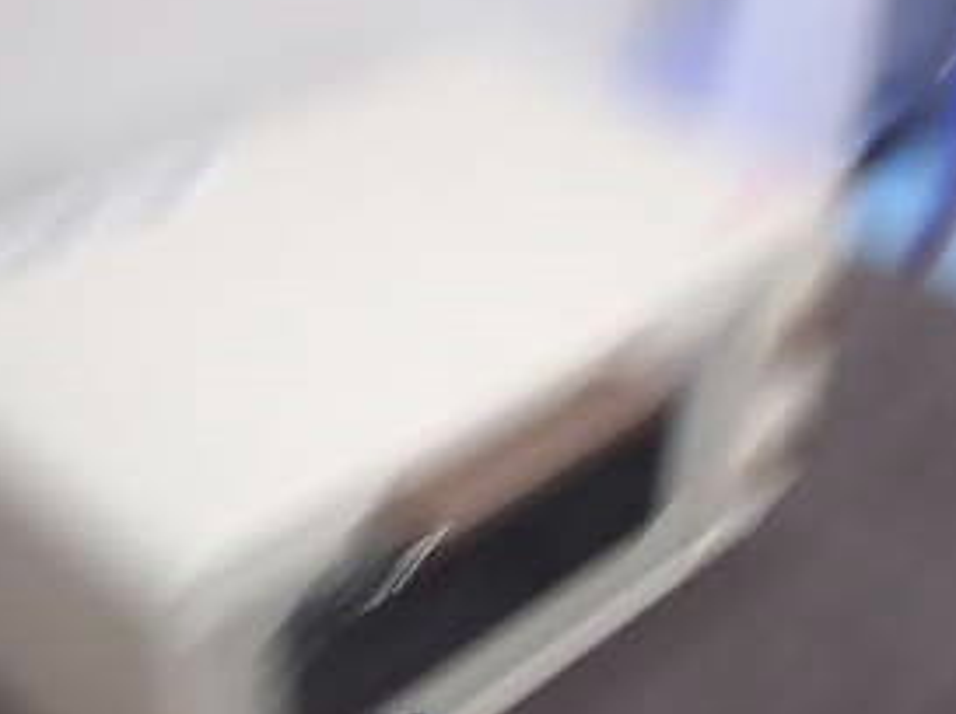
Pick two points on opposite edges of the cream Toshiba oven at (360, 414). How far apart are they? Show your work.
Actual size ≈ 26.1 cm
Endpoints: (211, 145), (516, 696)
Size in the image = √((516 - 211)² + (696 - 145)²) = 630 px
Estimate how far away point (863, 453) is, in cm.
82.7
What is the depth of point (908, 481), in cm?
81.0
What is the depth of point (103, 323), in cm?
56.4
